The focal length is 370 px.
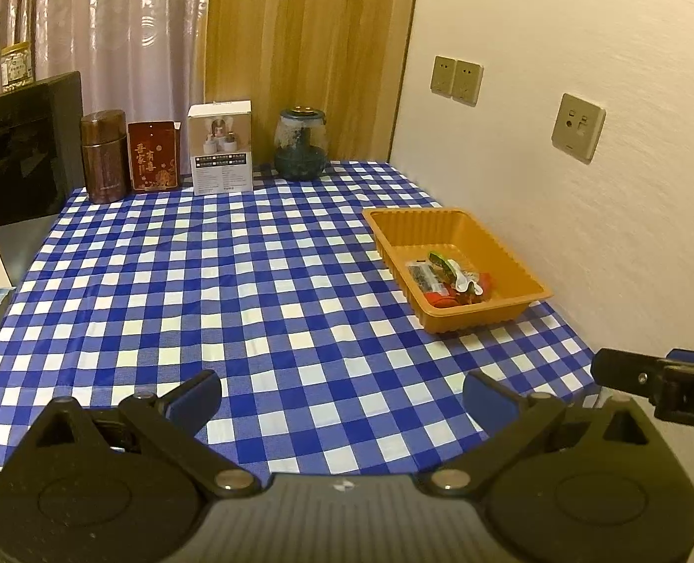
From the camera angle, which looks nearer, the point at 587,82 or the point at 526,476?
the point at 526,476

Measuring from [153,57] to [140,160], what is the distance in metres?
0.982

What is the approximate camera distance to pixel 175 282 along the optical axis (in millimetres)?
510

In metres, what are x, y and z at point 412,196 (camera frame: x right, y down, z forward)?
(0.154, -0.199, 0.841)

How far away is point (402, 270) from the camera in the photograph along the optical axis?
483 mm

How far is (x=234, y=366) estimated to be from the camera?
40.6 centimetres

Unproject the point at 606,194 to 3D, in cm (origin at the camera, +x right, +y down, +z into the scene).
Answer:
(37.6, -12.5, 42.9)

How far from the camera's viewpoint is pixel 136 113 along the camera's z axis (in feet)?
4.488

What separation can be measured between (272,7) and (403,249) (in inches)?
24.60

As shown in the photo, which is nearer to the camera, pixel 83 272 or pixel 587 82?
pixel 587 82

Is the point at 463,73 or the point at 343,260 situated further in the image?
the point at 463,73

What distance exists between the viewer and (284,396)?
381 millimetres

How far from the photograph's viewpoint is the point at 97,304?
0.444m

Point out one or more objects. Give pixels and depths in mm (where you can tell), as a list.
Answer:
- black appliance [26,149]
- brown canister [103,156]: 627 mm
- glass jar [302,144]
- white carton [222,149]: 702 mm
- orange plastic tray [511,253]
- red box [154,156]: 688 mm

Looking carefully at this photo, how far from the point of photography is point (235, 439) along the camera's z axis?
332 mm

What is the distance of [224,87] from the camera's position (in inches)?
29.21

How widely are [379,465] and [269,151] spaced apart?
2.577ft

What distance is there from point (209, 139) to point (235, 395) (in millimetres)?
542
